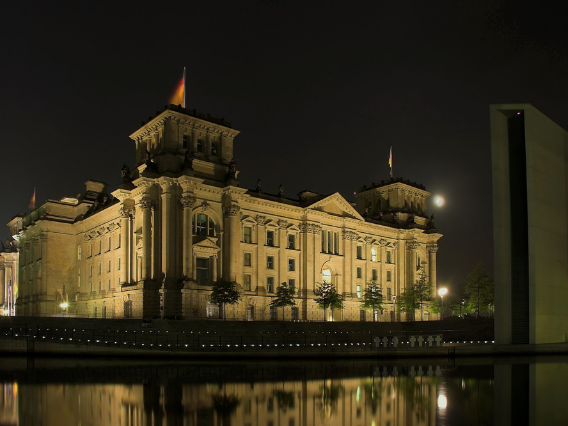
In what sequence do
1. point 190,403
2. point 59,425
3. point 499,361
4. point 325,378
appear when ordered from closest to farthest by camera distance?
point 59,425 < point 190,403 < point 325,378 < point 499,361

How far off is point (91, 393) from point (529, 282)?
40043 mm

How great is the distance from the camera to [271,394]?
21214 millimetres

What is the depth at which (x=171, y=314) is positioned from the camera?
61.1 meters

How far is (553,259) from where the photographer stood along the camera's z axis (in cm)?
5245

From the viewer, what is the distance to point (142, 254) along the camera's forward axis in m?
65.0

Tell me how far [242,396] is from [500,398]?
9297 millimetres

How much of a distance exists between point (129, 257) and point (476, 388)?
53053mm

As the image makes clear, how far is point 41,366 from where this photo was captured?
33.8 meters

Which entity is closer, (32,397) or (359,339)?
(32,397)

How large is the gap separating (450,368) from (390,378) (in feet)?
23.8

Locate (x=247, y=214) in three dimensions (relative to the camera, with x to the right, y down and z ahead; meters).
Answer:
(-4.82, 0.21, 72.97)

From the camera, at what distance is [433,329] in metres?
67.8

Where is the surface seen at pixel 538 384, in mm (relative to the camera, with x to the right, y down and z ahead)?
(11147, 7537, 24875)

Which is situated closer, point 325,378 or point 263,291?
point 325,378

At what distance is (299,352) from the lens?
136 feet

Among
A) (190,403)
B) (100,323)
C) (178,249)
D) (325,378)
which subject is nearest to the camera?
(190,403)

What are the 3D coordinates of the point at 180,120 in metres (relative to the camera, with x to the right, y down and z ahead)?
(-12.61, -11.27, 67.91)

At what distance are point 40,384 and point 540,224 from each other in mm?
43211

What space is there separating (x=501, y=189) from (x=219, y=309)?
33.8 metres

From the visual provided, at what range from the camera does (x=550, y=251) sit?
5203 cm

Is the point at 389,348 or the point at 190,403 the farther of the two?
the point at 389,348

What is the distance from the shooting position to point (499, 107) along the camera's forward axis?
51.9 meters
